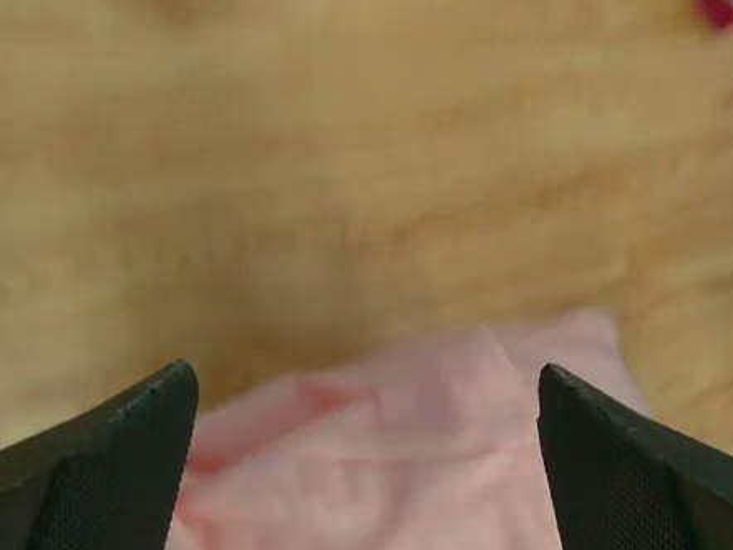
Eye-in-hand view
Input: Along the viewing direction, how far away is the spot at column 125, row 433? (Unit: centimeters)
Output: around 10.5 centimeters
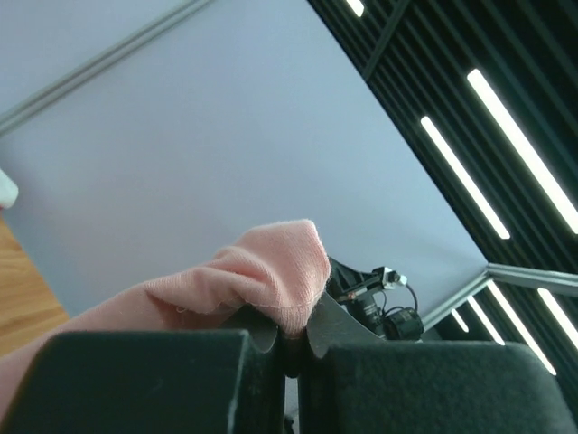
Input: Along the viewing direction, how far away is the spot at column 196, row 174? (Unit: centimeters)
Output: around 90.6 centimeters
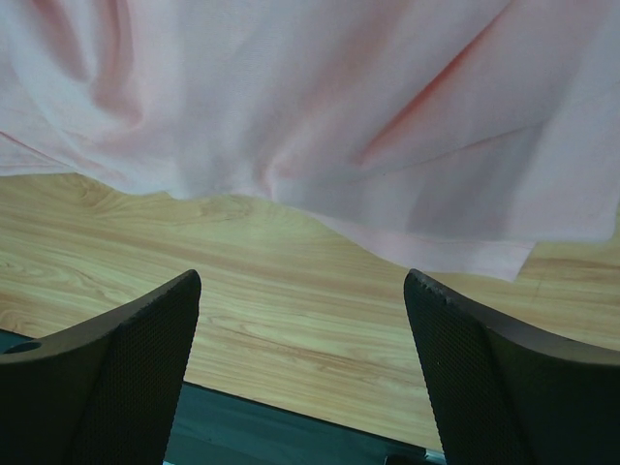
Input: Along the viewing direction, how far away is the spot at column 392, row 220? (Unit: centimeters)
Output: around 19.3 centimeters
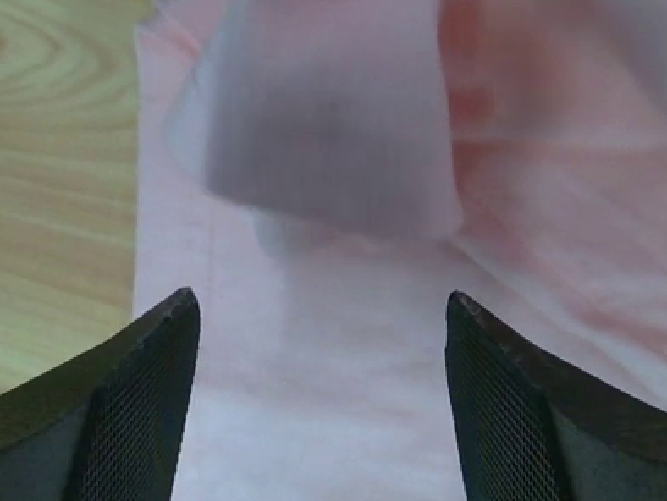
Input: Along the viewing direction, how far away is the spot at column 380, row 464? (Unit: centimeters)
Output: around 20.3 centimeters
